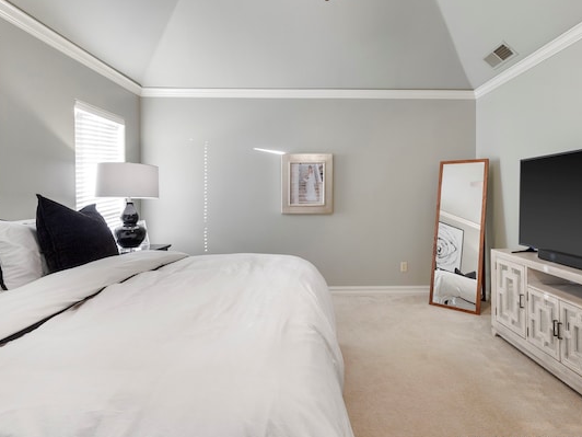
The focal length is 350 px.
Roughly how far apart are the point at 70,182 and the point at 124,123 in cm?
112

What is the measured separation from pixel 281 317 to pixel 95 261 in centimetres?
124

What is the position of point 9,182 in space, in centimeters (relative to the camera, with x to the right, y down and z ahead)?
(-186, -24, 241)

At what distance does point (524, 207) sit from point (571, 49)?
4.09 feet

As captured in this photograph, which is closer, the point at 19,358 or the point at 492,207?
the point at 19,358

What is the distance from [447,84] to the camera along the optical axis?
398cm

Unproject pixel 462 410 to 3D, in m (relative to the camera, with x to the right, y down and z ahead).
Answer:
(0.95, 1.07, 1.88)

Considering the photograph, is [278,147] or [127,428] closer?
[127,428]

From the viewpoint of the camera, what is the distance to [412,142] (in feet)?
13.5

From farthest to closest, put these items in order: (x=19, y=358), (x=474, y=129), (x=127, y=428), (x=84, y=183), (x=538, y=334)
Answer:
1. (x=474, y=129)
2. (x=84, y=183)
3. (x=538, y=334)
4. (x=19, y=358)
5. (x=127, y=428)

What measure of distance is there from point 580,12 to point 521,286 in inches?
78.8

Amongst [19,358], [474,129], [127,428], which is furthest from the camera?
[474,129]

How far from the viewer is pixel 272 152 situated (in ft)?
13.8

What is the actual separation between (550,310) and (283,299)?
73.1 inches

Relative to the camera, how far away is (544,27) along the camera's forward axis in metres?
2.69

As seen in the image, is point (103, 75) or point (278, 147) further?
point (278, 147)

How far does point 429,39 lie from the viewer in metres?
3.57

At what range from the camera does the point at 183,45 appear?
12.3 ft

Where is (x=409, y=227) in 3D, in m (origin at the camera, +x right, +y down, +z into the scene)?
(1.44, 0.11, 4.15)

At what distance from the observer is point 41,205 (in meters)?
1.97

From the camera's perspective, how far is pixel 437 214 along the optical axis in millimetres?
3966

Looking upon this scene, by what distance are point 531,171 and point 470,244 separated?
1.18 meters

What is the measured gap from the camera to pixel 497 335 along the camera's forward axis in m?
2.85
